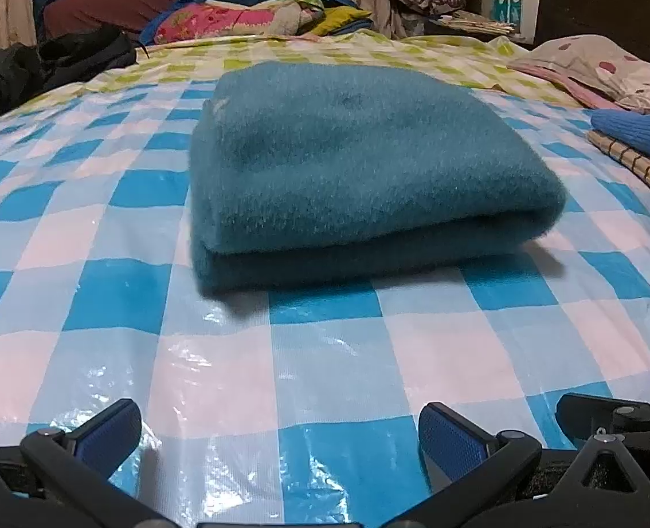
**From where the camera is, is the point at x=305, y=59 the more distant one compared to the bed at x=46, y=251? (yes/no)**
Yes

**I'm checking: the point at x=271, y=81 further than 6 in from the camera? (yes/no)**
Yes

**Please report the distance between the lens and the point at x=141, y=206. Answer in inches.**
Approx. 10.8 in

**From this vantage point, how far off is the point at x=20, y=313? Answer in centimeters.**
Approx. 19.1 cm

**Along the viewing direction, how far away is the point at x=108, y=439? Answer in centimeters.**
Approx. 10.5 cm

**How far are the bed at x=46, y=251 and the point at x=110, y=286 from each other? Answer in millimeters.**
Approx. 67 mm

